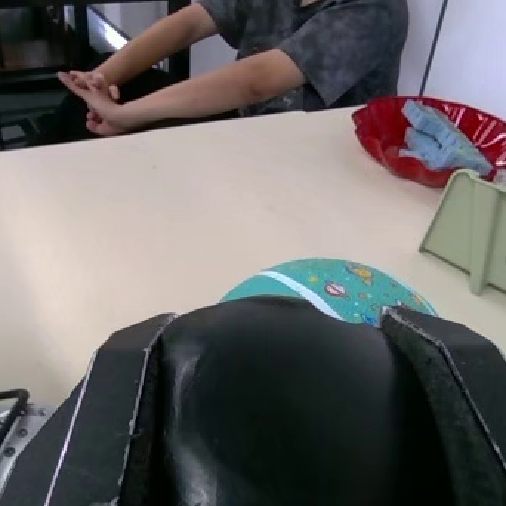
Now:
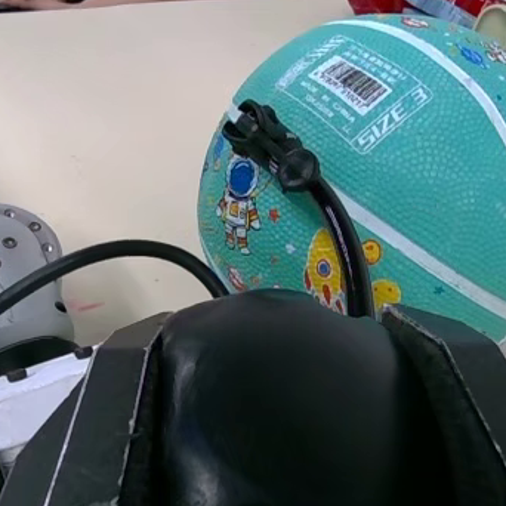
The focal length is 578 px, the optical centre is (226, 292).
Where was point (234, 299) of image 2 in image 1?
on the gripper
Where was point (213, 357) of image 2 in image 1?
on the gripper
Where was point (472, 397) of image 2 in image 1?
on the gripper
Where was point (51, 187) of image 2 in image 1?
[79, 339]
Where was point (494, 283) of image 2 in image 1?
hidden
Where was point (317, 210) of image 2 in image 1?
hidden
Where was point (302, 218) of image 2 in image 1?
hidden
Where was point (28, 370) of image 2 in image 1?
out of view
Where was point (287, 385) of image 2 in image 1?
on the gripper
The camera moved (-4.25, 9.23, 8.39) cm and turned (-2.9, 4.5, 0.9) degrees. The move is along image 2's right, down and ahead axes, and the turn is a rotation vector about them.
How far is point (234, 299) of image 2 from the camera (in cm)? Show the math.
Same point in image 1: it moves with the camera, so can't triangulate
Depth ≈ 8.4 cm
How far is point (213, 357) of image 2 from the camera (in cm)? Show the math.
Same point in image 1: it moves with the camera, so can't triangulate
Depth ≈ 7.2 cm
